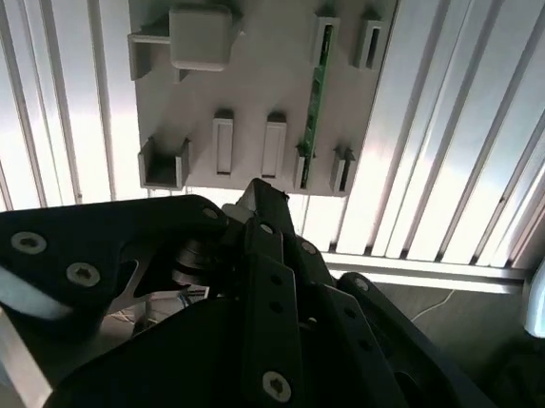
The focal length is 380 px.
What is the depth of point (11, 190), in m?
0.399
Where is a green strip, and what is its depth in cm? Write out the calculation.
Pixel: (307, 146)
Opposite edges: (300, 187), (326, 26)
Size in the image = √((326 − 300)² + (187 − 26)²) = 163 px
Actual size ≈ 13.5 cm
Distance from the camera = focal length × actual size ÷ size in the image = 380 × 13.5 ÷ 163 = 31.5 cm
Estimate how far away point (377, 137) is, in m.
0.350
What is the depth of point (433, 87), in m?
0.324
